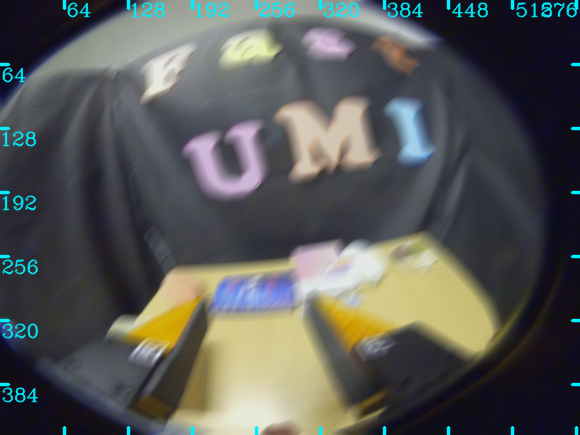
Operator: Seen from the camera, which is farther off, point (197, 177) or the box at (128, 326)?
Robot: point (197, 177)
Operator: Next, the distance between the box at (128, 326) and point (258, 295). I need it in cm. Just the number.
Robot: 40.4
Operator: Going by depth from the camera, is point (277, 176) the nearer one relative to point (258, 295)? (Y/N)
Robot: N
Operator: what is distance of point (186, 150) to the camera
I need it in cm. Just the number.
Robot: 74.1
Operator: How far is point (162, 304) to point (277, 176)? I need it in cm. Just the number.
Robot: 74.0
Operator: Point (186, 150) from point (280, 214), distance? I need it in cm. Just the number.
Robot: 52.5
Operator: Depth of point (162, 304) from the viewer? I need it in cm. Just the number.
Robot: 56.5
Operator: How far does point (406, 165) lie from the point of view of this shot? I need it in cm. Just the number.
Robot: 73.5
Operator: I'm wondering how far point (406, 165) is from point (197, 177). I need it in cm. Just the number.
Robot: 92.0
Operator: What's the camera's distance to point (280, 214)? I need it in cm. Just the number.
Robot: 83.6
